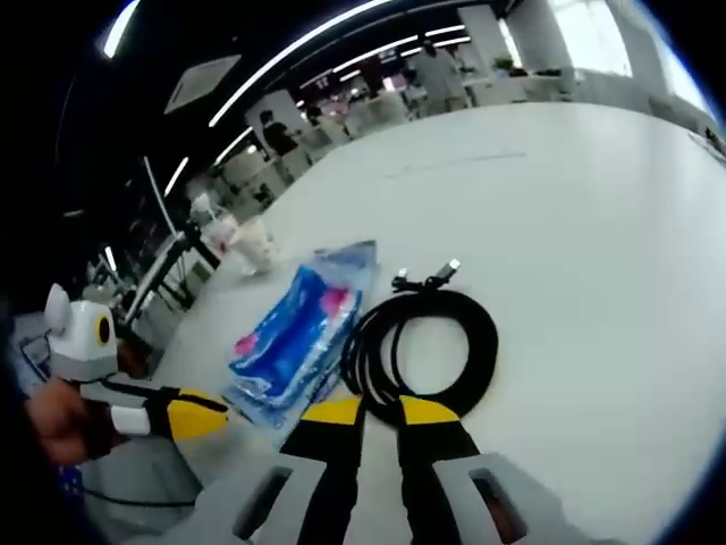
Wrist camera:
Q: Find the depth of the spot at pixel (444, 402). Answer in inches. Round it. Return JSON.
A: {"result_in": 5}
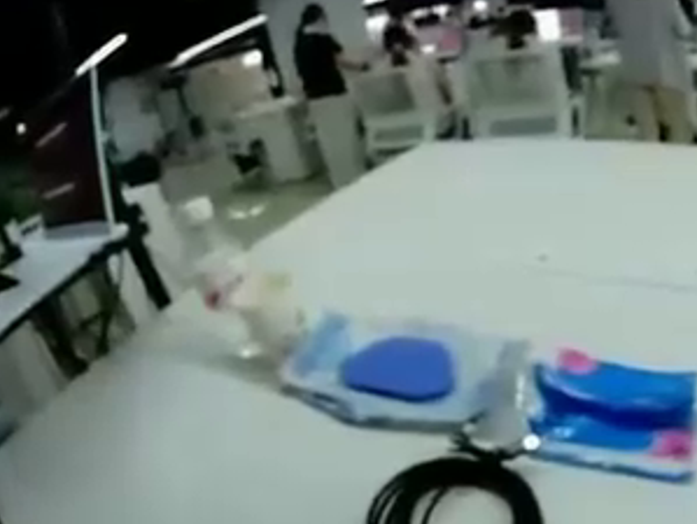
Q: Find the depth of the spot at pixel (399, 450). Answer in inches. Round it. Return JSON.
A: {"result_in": 14}
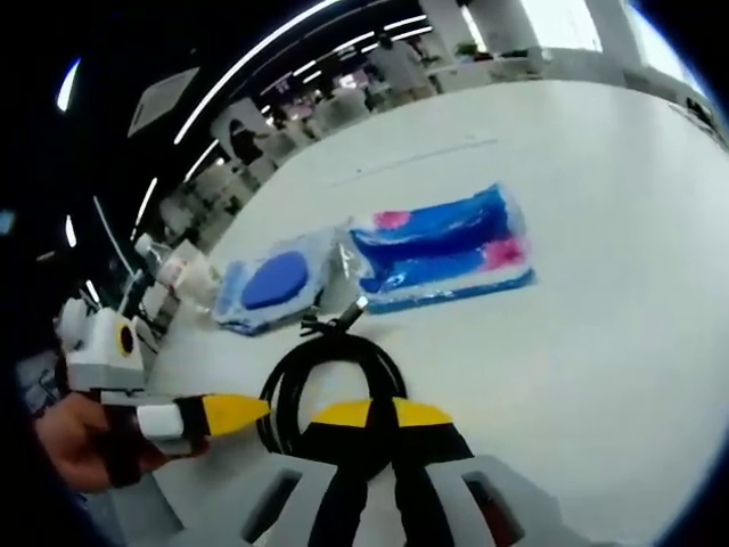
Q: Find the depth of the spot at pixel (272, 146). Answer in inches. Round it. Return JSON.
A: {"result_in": 87}
